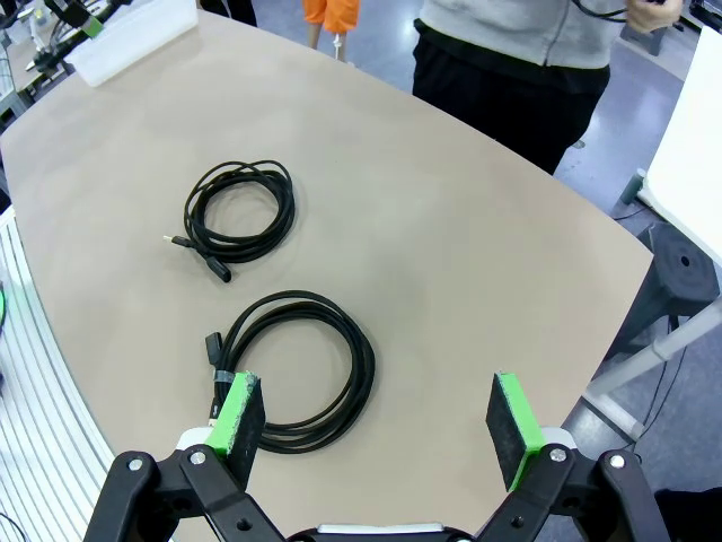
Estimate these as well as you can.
direct distance the smaller coil at <236, 210>–the larger coil at <300, 373>	0.222 m.
direct distance pixel <279, 78>–pixel <184, 258>	0.355 m.
direct distance pixel <128, 193>–pixel <261, 124>	0.220 m.
direct distance pixel <203, 445>–pixel <587, 102>	0.716 m.
the smaller coil at <236, 210> distance from lens	0.484 m.
depth at pixel <184, 258>	0.456 m.
camera-to-pixel <128, 193> distance	0.517 m.
which farther pixel <203, 445> or the larger coil at <300, 373>	The larger coil at <300, 373>.
